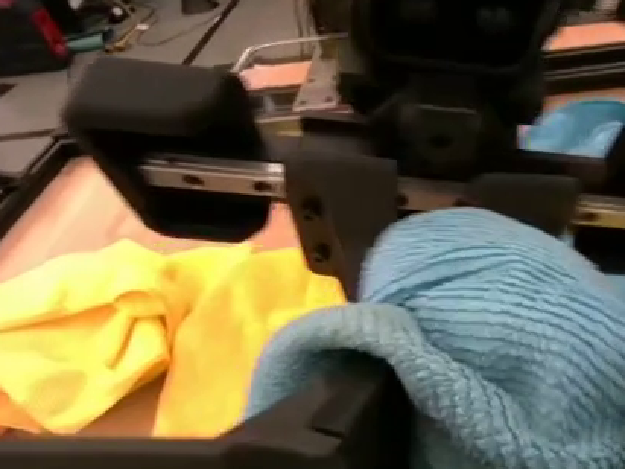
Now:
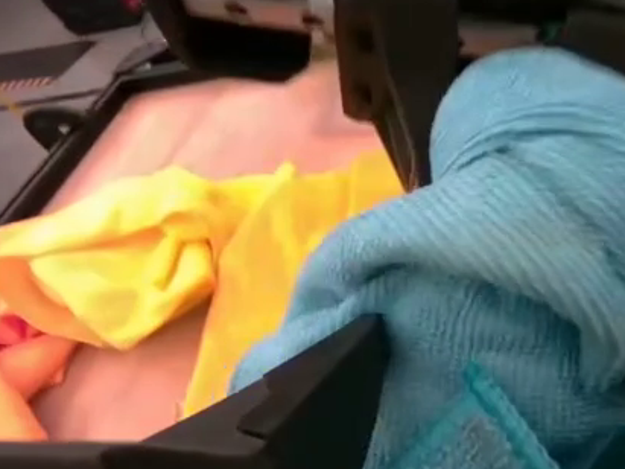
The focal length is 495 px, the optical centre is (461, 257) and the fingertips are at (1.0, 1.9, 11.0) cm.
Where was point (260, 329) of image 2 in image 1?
[218, 407]
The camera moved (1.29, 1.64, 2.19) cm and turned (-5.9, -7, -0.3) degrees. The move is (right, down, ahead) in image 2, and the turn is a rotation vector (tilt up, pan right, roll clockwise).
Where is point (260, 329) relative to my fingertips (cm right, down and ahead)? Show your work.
Match in image 1: (218, 407)
Lens distortion: small
Without the rotation = (218, 407) rotated by (5.9, 7, 0.3) degrees = (293, 346)
Disparity in x = 293 - 260 = 33 px
Pixels from centre = 293 - 461 = -168 px
Depth = (focal length * move right - pixels from centre * move ahead) / disparity = (495 * 1.29 - (-168) * 2.19) / 33 = (638.55 - (-367.92)) / 33 = 1006.47 / 33 = 30.5 cm
Right of the camera = (x - centre x) * depth / focal length = (260 - 461) * 30.5 / 495 = -12.4 cm
Down from the camera = (y - centre y) * depth / focal length = (329 - 257) * 30.5 / 495 = 4.4 cm
From the fingertips = (right, down, depth) - fingertips = (-12.4, 4.4, 30.5) - (1.0, 1.9, 11.0) = (-13.4, 2.5, 19.5) cm
Would closing now pinch that exact spot? no
